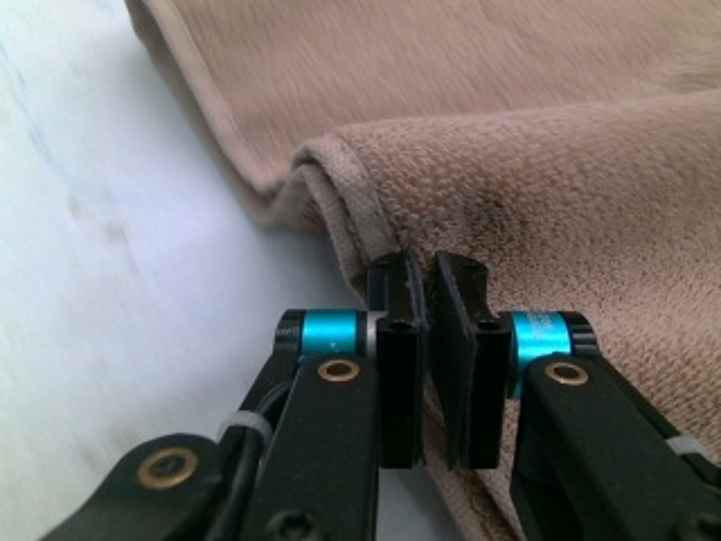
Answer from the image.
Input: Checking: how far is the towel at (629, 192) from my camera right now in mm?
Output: 117 mm
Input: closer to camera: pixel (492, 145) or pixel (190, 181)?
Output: Pixel (492, 145)
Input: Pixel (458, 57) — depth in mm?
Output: 175 mm
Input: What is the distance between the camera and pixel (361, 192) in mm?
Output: 95 mm
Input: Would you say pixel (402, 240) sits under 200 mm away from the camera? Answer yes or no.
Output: Yes
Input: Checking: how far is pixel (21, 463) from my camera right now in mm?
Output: 98 mm
